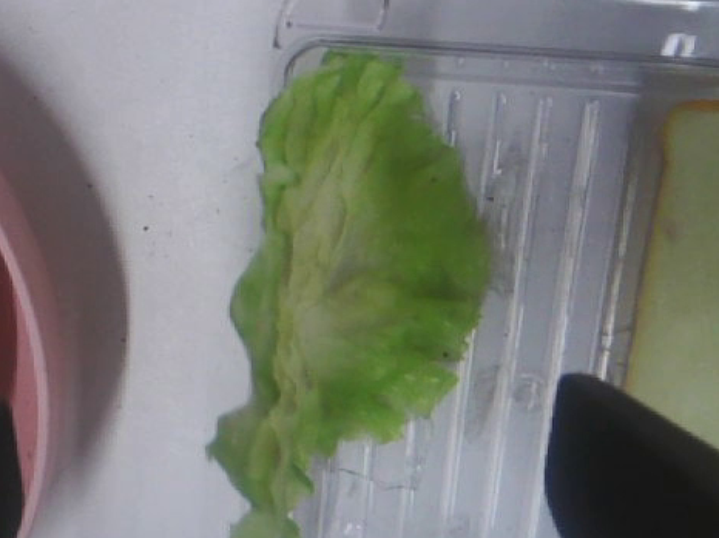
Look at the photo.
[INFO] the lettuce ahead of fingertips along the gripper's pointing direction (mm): 73
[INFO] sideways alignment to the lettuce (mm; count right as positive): 23
